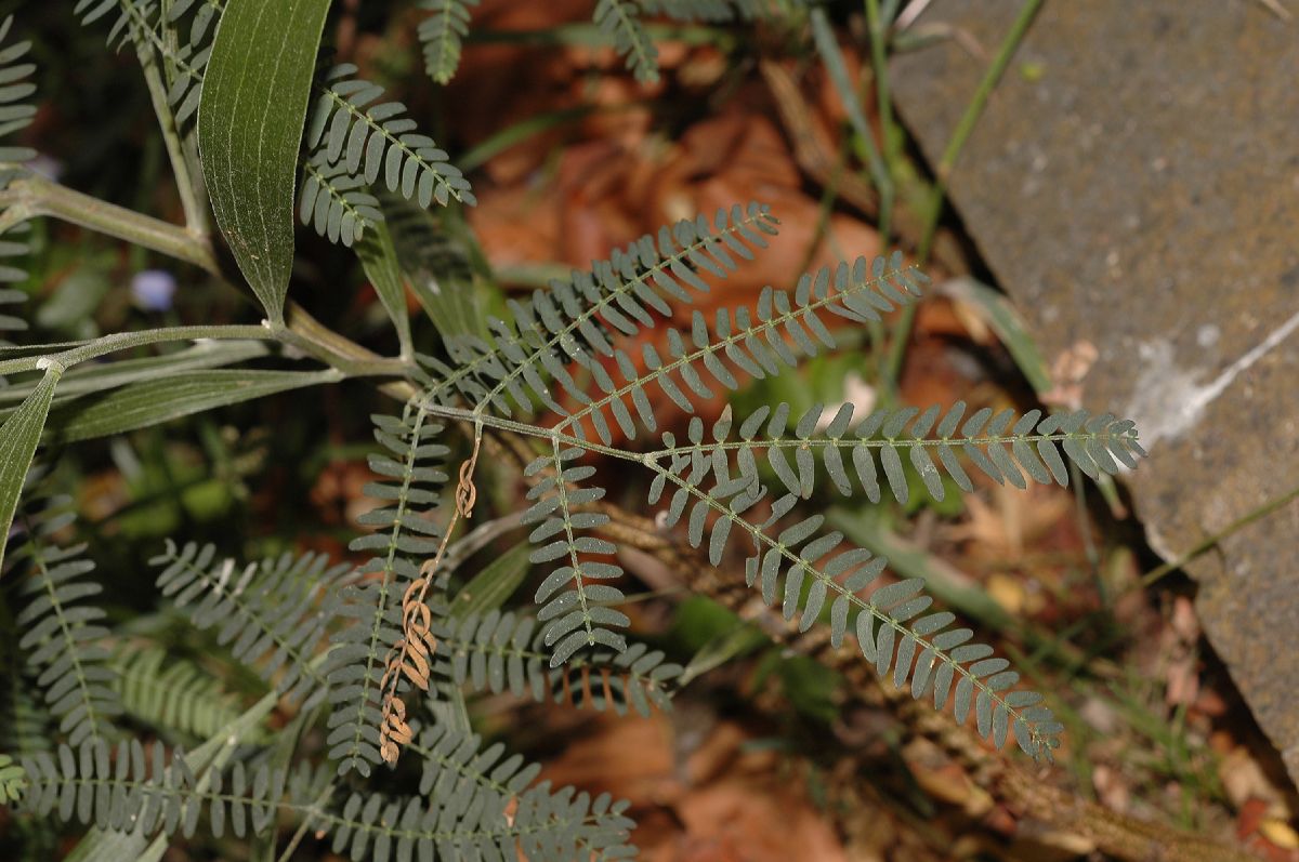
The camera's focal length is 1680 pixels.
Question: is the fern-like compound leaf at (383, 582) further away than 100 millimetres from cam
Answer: yes

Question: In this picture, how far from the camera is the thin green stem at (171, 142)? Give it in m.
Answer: 0.256

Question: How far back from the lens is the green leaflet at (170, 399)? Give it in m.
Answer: 0.262

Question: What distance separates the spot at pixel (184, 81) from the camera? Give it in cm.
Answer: 24.3

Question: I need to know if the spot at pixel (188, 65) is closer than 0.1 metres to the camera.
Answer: no

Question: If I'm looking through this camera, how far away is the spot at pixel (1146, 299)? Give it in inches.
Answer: 12.5

